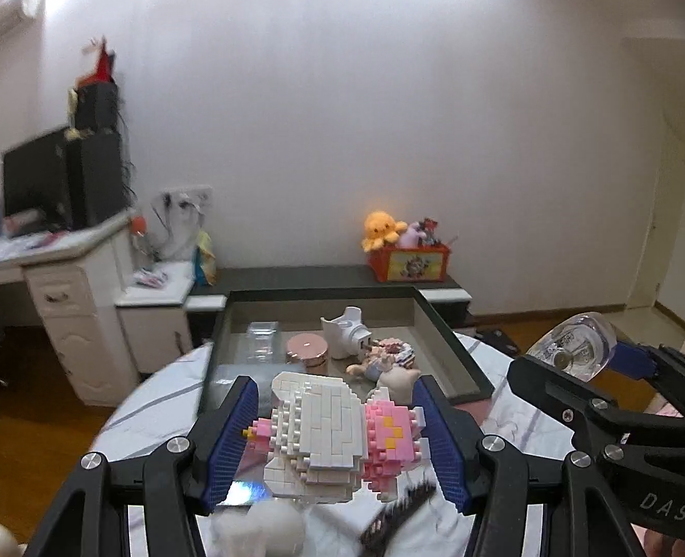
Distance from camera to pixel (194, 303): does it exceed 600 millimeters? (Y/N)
Y.

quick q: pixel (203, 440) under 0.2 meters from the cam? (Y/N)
Y.

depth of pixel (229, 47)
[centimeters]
100.6 centimeters or so.

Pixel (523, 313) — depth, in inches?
The depth is 73.7 inches.

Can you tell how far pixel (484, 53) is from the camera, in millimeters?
It's about 1182 millimeters away.

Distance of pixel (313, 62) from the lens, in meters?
Maybe 1.107 meters.

